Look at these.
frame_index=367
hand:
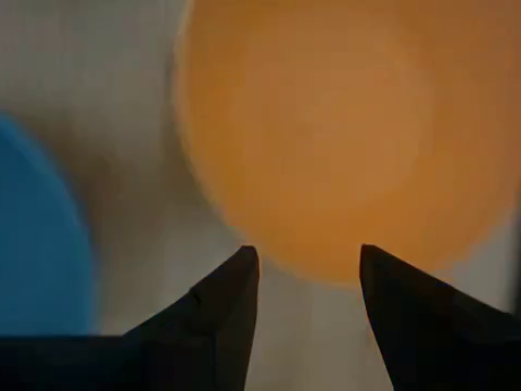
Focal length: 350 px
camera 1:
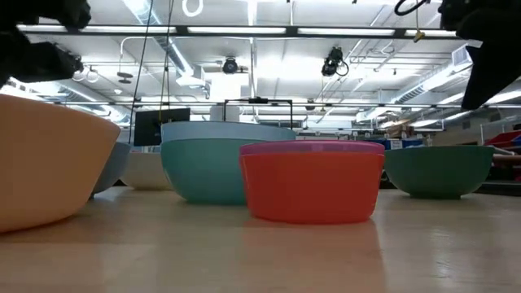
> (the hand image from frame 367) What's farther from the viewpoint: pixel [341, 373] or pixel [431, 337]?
My answer is pixel [341, 373].
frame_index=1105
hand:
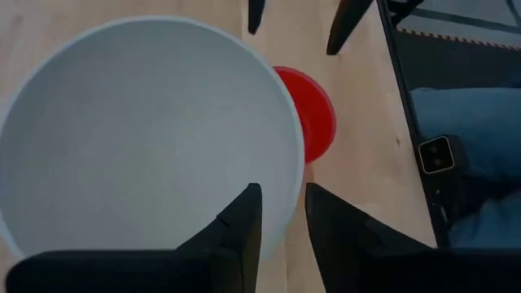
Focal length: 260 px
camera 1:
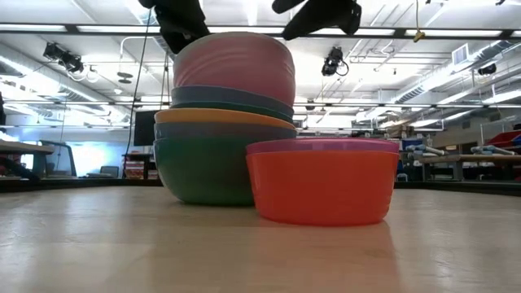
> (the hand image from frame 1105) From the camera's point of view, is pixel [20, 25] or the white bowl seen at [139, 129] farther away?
Farther: pixel [20, 25]
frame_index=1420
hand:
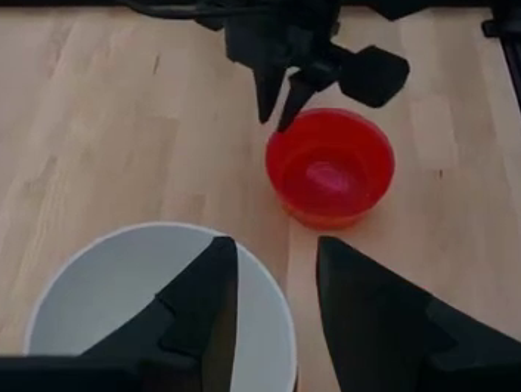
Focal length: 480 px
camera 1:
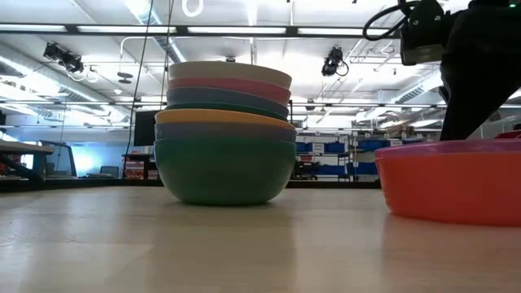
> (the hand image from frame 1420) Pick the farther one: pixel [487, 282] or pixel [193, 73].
Pixel [193, 73] is the more distant one.
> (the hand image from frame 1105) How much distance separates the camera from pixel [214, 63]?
Somewhere near 6.8 inches.
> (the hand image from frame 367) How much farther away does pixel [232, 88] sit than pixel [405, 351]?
Just about 4.6 inches.
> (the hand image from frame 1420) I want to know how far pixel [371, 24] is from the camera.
Pixel [371, 24] sits about 24.2 inches away.
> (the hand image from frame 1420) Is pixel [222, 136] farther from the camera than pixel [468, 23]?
no
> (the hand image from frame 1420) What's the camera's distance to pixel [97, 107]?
The camera is 21.9 inches from pixel [97, 107].
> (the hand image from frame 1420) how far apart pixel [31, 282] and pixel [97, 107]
Approximately 8.6 inches.
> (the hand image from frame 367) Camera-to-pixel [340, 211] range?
Estimated at 8.4 inches.
